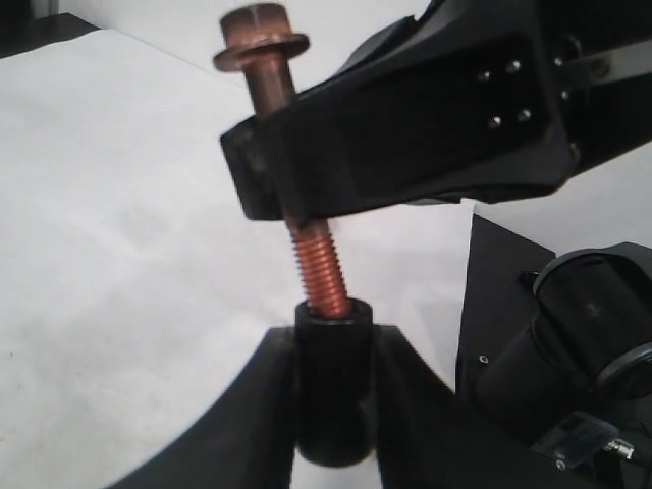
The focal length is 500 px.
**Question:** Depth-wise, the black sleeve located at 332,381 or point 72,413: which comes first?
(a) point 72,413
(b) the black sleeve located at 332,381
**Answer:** b

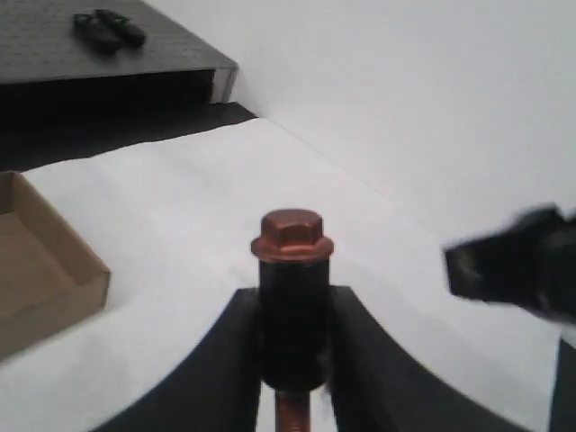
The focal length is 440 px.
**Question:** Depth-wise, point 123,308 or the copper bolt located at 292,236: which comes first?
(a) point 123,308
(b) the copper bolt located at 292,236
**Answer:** b

